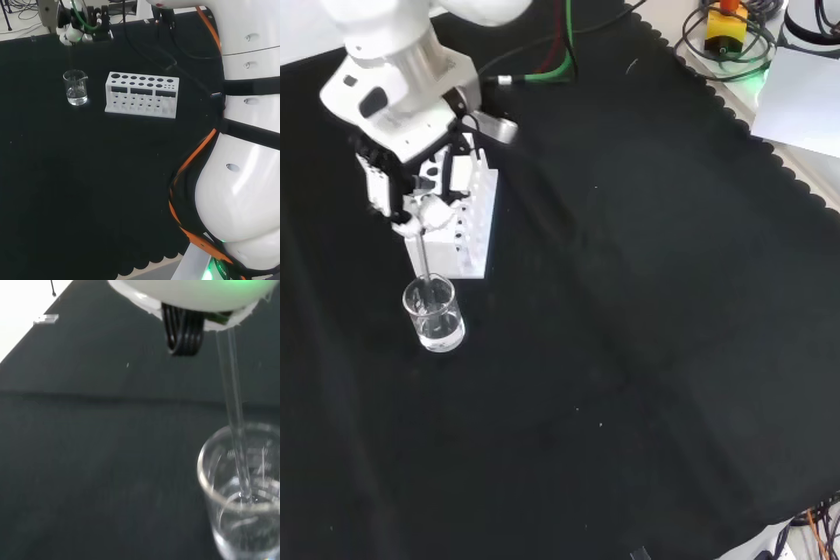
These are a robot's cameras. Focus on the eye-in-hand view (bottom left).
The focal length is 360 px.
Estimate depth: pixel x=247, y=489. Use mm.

288 millimetres

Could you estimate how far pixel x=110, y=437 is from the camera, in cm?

41.0 centimetres

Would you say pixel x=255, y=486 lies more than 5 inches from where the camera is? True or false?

true

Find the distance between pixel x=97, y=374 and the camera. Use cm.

50.1 centimetres

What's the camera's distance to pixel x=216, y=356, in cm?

46.6 centimetres

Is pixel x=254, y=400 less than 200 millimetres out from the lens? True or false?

false

